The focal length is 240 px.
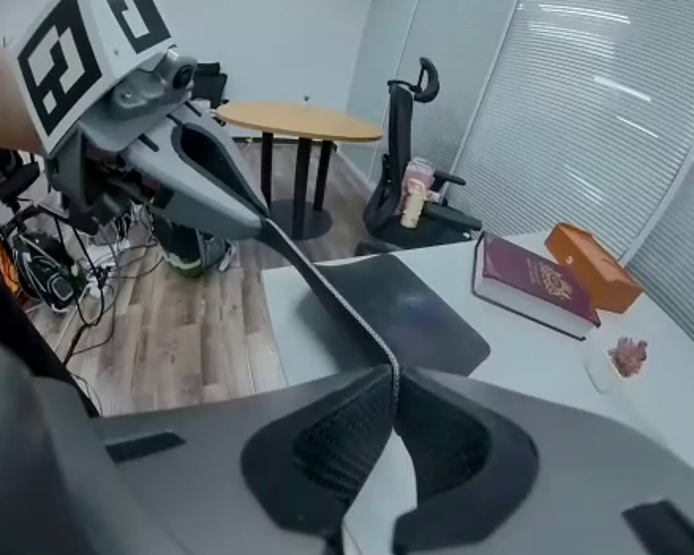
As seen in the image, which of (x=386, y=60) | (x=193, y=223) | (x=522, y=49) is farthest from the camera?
(x=386, y=60)

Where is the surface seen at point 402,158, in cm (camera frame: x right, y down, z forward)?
(21.2, -48.5, 87.9)

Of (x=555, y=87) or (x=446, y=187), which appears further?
(x=446, y=187)

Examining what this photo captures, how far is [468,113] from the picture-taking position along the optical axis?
111.0 centimetres

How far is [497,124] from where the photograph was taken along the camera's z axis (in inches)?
37.93

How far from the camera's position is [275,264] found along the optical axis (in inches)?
55.09

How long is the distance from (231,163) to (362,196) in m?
2.175

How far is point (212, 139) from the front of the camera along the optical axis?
0.159 metres

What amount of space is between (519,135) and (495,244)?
1.026 meters

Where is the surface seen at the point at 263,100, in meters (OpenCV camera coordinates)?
(-1.111, -2.073, 2.443)

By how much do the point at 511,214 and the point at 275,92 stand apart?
2.930m

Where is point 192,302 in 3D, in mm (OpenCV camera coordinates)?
(-762, 134, 1126)

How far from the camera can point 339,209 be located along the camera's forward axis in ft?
6.448

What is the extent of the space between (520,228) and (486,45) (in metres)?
1.138

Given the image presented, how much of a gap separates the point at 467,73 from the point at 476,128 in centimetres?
39.9

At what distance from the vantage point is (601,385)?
19.8cm

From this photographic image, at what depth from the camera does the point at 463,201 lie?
131.0 centimetres

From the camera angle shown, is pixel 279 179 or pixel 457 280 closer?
pixel 457 280

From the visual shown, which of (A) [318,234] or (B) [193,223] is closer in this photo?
(B) [193,223]

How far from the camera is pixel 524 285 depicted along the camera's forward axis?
0.284 metres

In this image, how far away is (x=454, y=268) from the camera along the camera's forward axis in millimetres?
369

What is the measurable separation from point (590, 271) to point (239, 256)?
1557 millimetres

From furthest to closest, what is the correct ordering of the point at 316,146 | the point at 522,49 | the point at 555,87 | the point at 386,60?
the point at 316,146
the point at 386,60
the point at 522,49
the point at 555,87
